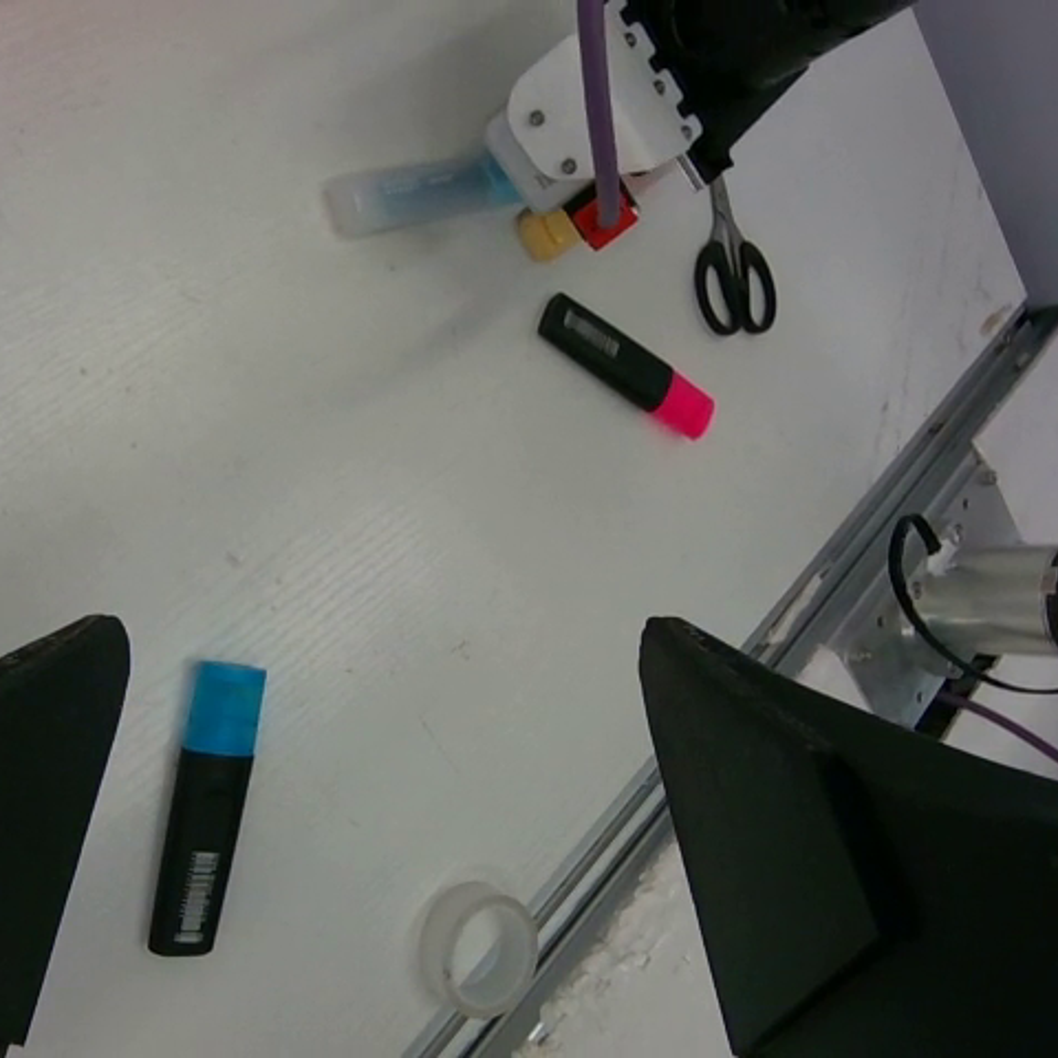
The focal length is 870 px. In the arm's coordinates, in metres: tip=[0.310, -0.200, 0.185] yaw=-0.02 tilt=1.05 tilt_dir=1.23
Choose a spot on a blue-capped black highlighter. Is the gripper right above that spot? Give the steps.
Blue-capped black highlighter: pixel (219, 739)
Where the gripper would land: (149, 623)
Offset right in the picture: about 0.023 m
Offset up in the picture: about -0.042 m
Picture right, in the arm's axes = (cos(yaw), sin(yaw)) = (cos(-0.02), sin(-0.02)) = (1.000, -0.020)
Picture up, in the arm's axes = (-sin(yaw), cos(yaw)) = (0.020, 1.000)
Move = offset right * picture right + offset up * picture up = 0.023 * (1.000, -0.020) + (-0.042) * (0.020, 1.000) = (0.022, -0.042) m
Goal = tip + move = (0.310, -0.200) + (0.022, -0.042) = (0.332, -0.242) m
Distance to move = sqrt(0.022^2 + (-0.042)^2) = 0.047 m
Lined up (within 0.02 m)? 0.047 >= 0.02, so no
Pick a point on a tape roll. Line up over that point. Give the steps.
Tape roll: pixel (479, 948)
Where the gripper would land: (149, 623)
Offset right in the picture: about 0.144 m
Offset up in the picture: about -0.142 m
Picture right, in the arm's axes = (cos(yaw), sin(yaw)) = (cos(-0.02), sin(-0.02)) = (1.000, -0.020)
Picture up, in the arm's axes = (-sin(yaw), cos(yaw)) = (0.020, 1.000)
Move = offset right * picture right + offset up * picture up = 0.144 * (1.000, -0.020) + (-0.142) * (0.020, 1.000) = (0.141, -0.145) m
Goal = tip + move = (0.310, -0.200) + (0.141, -0.145) = (0.451, -0.345) m
Distance to move = sqrt(0.141^2 + (-0.145)^2) = 0.202 m
Already lined up (within 0.02 m)? 0.202 >= 0.02, so no
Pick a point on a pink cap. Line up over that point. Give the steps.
Pink cap: pixel (684, 408)
Where the gripper would land: (149, 623)
Offset right in the picture: about 0.255 m
Offset up in the picture: about 0.105 m
Picture right, in the arm's axes = (cos(yaw), sin(yaw)) = (cos(-0.02), sin(-0.02)) = (1.000, -0.020)
Picture up, in the arm's axes = (-sin(yaw), cos(yaw)) = (0.020, 1.000)
Move = offset right * picture right + offset up * picture up = 0.255 * (1.000, -0.020) + 0.105 * (0.020, 1.000) = (0.257, 0.100) m
Goal = tip + move = (0.310, -0.200) + (0.257, 0.100) = (0.567, -0.100) m
Distance to move = sqrt(0.257^2 + 0.100^2) = 0.276 m
Already lined up (within 0.02 m)? 0.276 >= 0.02, so no
